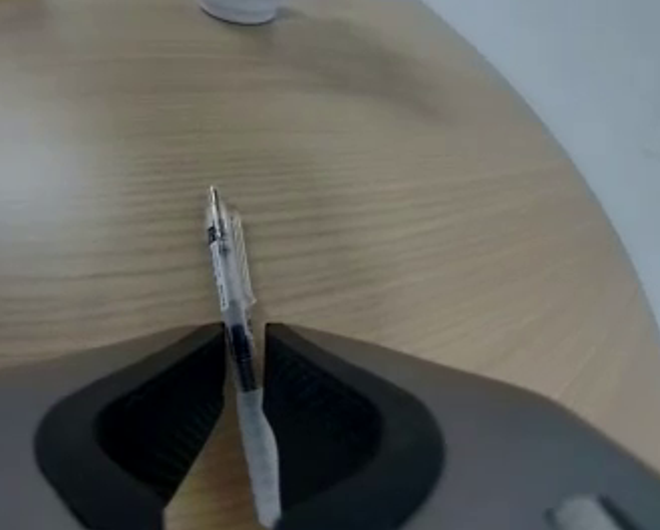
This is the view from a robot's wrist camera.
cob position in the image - no cob in this image
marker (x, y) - (231, 276)
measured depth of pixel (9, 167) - 9 centimeters
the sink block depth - no sink block in this image
